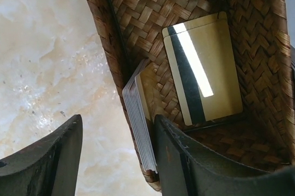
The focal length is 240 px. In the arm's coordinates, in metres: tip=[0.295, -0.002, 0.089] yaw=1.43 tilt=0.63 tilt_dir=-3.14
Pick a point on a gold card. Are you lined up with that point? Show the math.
Gold card: at (204, 68)
Going straight down, the gripper lands at: (126, 90)
Error right in the image ≈ 0.066 m
Error up in the image ≈ 0.022 m
Image right, in the arm's axes = (cos(yaw), sin(yaw)) = (cos(1.43), sin(1.43)) = (0.140, 0.990)
Image up, in the arm's axes = (-sin(yaw), cos(yaw)) = (-0.990, 0.140)
Move = error right × image right + error up × image up = 0.066 × (0.140, 0.990) + 0.022 × (-0.990, 0.140) = (-0.013, 0.068) m
Goal = tip + move = (0.295, -0.002) + (-0.013, 0.068) = (0.282, 0.066) m
Length of the move = √((-0.013)² + 0.068²) = 0.069 m
Lined up (within 0.02 m)? 0.069 ≥ 0.02, so no
